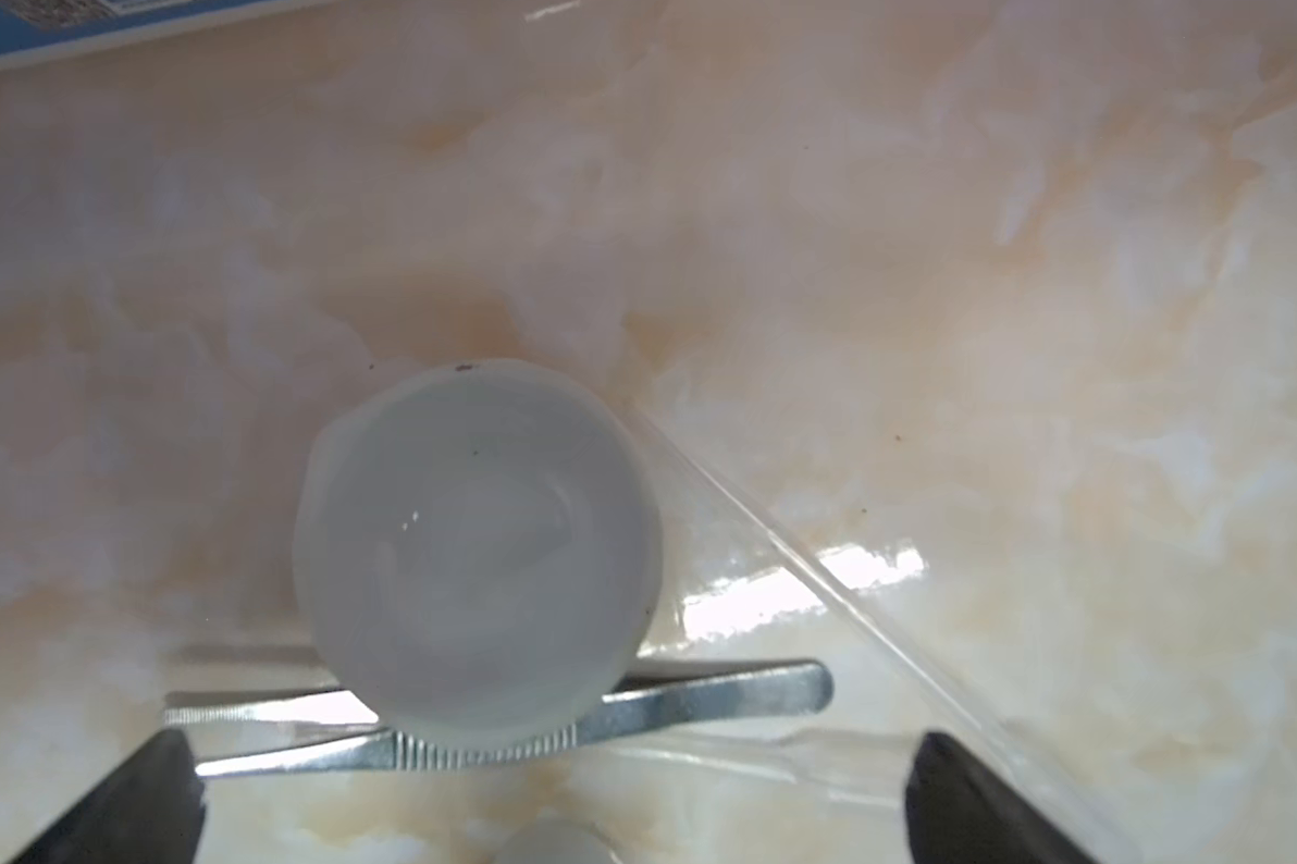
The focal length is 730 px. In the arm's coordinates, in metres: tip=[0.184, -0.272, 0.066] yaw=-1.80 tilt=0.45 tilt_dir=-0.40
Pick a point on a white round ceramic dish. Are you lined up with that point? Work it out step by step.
White round ceramic dish: pixel (436, 595)
Where the gripper would land: (518, 636)
Gap right in the picture ≈ -0.015 m
Gap up in the picture ≈ 0.007 m
Picture right, in the arm's axes = (cos(yaw), sin(yaw)) = (cos(-1.80), sin(-1.80)) = (-0.227, -0.974)
Picture up, in the arm's axes = (-sin(yaw), cos(yaw)) = (0.974, -0.227)
Move = gap right × picture right + gap up × picture up = -0.015 × (-0.227, -0.974) + 0.007 × (0.974, -0.227) = (0.010, 0.013) m
Goal = tip + move = (0.184, -0.272) + (0.010, 0.013) = (0.194, -0.259) m
Distance to move = √(0.010² + 0.013²) = 0.016 m
Lined up (within 0.02 m)? 0.016 < 0.02, so yes
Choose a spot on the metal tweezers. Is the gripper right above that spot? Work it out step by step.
Metal tweezers: pixel (662, 695)
Where the gripper would land: (518, 636)
Gap right in the picture ≈ 0.031 m
Gap up in the picture ≈ -0.017 m
Picture right, in the arm's axes = (cos(yaw), sin(yaw)) = (cos(-1.80), sin(-1.80)) = (-0.227, -0.974)
Picture up, in the arm's axes = (-sin(yaw), cos(yaw)) = (0.974, -0.227)
Move = gap right × picture right + gap up × picture up = 0.031 × (-0.227, -0.974) + (-0.017) × (0.974, -0.227) = (-0.024, -0.026) m
Goal = tip + move = (0.184, -0.272) + (-0.024, -0.026) = (0.160, -0.298) m
Distance to move = √((-0.024)² + (-0.026)²) = 0.035 m
Lined up (within 0.02 m)? 0.035 ≥ 0.02, so no
